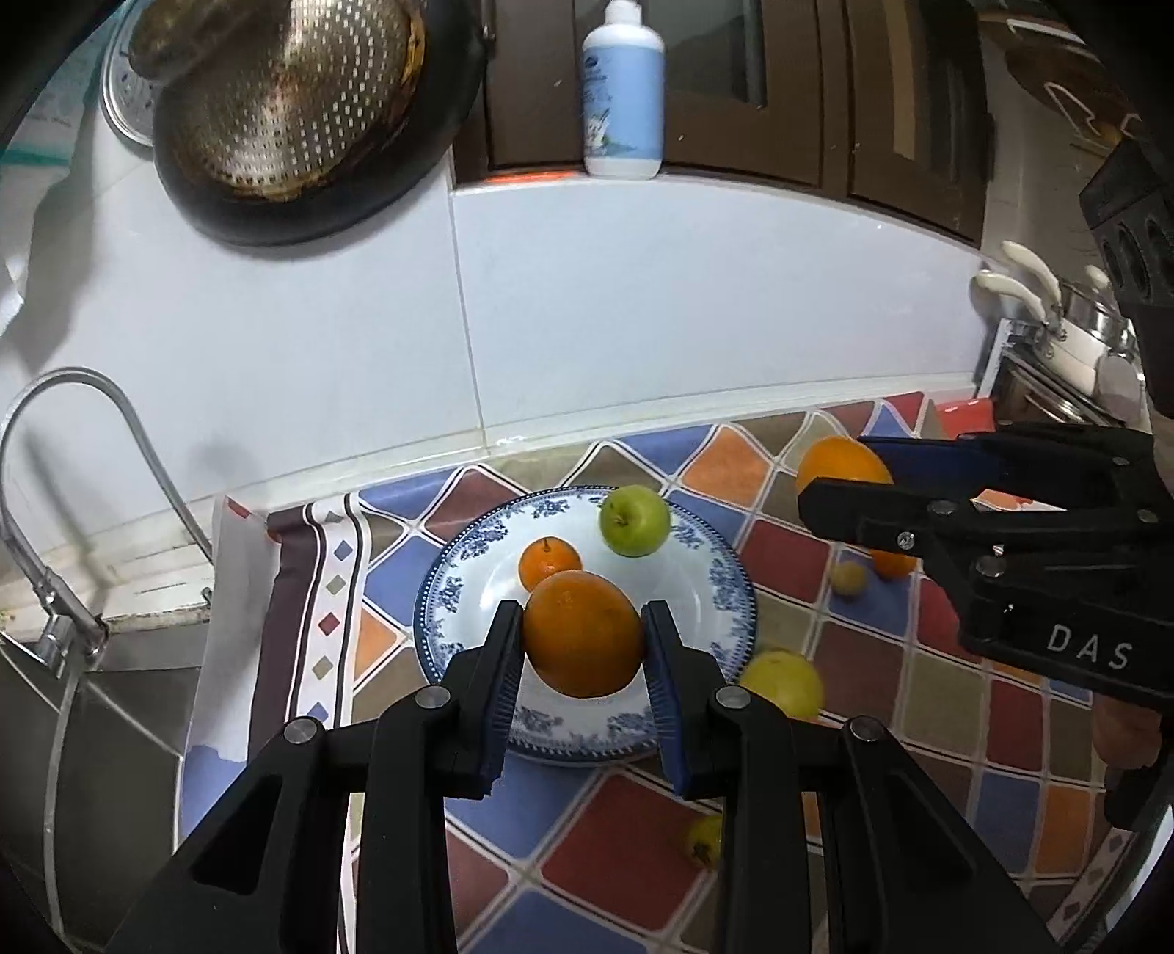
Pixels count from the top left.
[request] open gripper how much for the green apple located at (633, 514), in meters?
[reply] 0.049 m
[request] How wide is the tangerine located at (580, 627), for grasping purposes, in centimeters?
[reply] 3.0 cm
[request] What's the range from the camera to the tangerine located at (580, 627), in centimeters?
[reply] 10.4 cm
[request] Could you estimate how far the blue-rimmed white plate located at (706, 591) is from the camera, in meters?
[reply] 0.286 m
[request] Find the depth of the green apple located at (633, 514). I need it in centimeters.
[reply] 29.7 cm
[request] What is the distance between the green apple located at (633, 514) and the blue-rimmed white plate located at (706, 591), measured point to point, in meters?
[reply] 0.071 m
